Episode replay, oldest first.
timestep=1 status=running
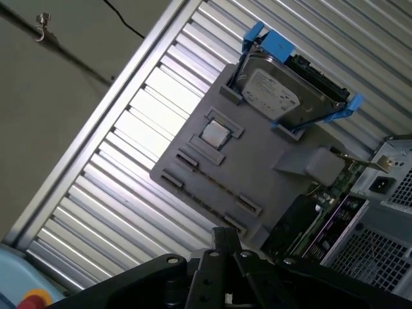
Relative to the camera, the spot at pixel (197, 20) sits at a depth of 38 centimeters.
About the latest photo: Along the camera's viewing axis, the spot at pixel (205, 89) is 38 centimeters out.
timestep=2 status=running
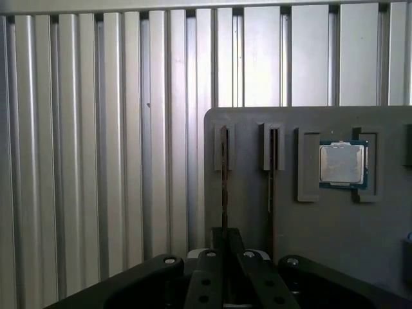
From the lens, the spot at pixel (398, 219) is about 20 centimeters away.
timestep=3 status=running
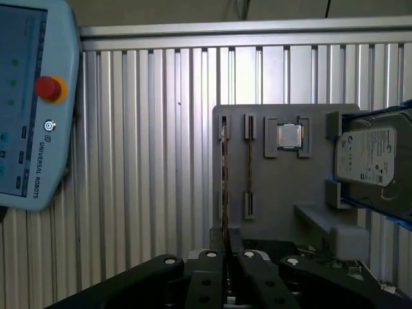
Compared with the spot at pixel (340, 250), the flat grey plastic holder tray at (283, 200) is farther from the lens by 14 centimeters.
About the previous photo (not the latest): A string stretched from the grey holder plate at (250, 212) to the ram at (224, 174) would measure 4 centimeters.
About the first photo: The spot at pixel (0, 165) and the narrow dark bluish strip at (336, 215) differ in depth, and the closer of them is the narrow dark bluish strip at (336, 215).
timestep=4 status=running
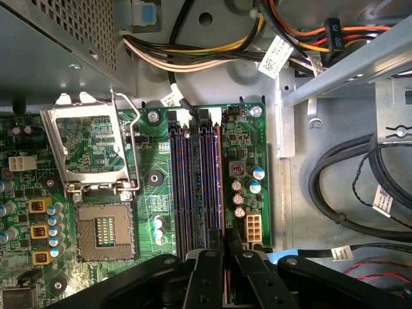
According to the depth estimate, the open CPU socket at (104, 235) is 18 centimeters from the camera.
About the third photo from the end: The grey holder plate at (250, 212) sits 21 centimeters from the camera.
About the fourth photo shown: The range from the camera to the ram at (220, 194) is 17 centimeters.
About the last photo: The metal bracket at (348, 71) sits 10 centimeters from the camera.
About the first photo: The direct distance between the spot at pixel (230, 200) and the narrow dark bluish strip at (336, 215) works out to 15 centimeters.
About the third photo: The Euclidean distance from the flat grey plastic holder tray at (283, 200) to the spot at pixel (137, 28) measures 33 centimeters.
